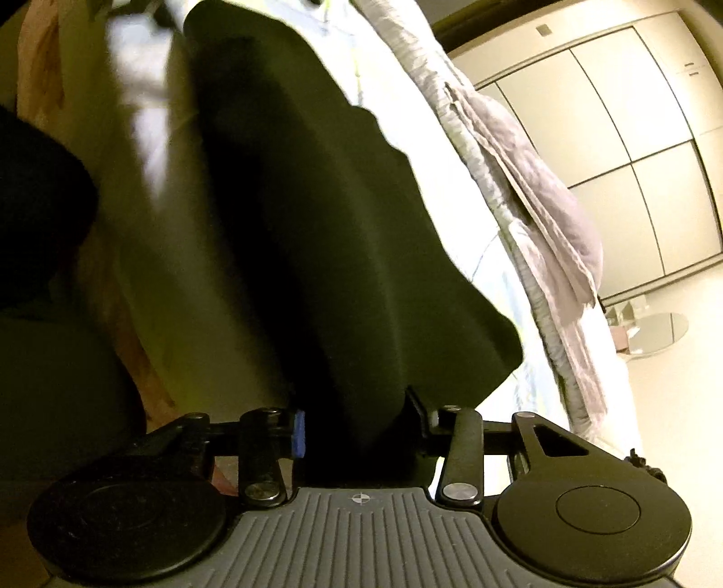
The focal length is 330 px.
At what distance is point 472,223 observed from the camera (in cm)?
69.5

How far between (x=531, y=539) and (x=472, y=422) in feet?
0.169

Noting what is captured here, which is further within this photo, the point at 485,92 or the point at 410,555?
the point at 485,92

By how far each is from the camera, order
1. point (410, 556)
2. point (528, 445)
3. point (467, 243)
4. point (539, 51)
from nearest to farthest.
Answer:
point (410, 556), point (528, 445), point (467, 243), point (539, 51)

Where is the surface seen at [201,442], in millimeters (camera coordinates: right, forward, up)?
(-38, 75, -34)

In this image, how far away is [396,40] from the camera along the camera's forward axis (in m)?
0.714

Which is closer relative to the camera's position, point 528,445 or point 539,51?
point 528,445

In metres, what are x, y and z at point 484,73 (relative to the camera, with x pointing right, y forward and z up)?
(0.730, 1.433, 1.290)

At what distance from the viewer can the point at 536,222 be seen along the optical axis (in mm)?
771

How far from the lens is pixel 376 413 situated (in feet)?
0.404

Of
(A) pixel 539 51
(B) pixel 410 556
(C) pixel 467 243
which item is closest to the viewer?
(B) pixel 410 556

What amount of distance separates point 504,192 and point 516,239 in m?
0.132

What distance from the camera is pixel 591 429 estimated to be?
0.787 meters

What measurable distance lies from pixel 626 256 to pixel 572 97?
36.18 inches

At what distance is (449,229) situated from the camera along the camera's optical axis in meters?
0.574

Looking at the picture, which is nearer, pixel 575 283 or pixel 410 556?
pixel 410 556

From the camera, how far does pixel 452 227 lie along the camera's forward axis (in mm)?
590

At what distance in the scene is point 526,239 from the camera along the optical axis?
2.603 ft

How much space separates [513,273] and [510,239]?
0.095m

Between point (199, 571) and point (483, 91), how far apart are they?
2.047 m

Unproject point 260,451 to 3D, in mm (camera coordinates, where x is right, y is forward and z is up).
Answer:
(-22, 75, -34)

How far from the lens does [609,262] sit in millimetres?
1494

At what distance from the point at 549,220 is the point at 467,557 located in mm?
906
